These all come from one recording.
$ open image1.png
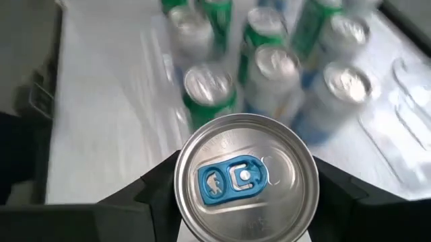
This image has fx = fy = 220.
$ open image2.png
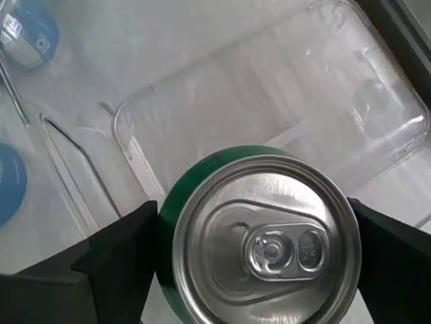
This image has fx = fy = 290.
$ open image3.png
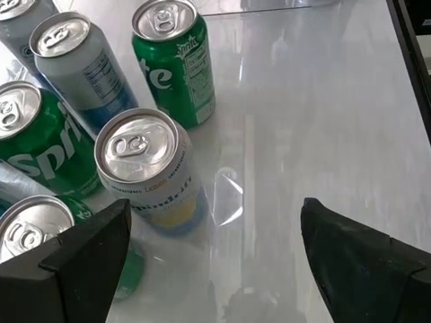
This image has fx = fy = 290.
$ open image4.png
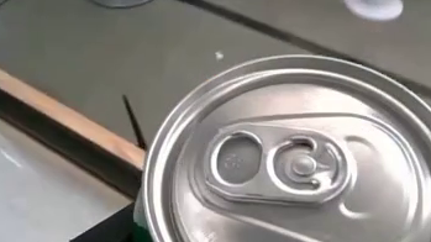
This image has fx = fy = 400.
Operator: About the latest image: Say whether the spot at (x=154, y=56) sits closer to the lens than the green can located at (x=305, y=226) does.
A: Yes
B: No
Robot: B
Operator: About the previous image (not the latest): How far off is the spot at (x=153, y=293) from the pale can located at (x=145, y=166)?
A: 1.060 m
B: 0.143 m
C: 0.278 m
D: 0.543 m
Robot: B
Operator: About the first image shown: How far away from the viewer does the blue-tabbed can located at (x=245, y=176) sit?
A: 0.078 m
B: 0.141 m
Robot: A
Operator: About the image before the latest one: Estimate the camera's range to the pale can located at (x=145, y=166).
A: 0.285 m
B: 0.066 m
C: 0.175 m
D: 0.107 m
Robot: C
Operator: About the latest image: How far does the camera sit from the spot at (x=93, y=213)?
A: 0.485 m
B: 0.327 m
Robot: B
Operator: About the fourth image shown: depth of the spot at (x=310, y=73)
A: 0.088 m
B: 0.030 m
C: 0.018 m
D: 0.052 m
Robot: A
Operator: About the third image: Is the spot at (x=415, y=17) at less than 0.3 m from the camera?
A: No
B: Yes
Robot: A
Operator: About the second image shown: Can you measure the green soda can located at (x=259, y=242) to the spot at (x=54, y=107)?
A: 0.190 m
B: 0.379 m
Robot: A
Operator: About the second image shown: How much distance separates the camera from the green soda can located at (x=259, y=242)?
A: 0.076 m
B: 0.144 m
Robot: A
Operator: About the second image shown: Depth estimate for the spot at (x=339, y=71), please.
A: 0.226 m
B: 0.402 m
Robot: A
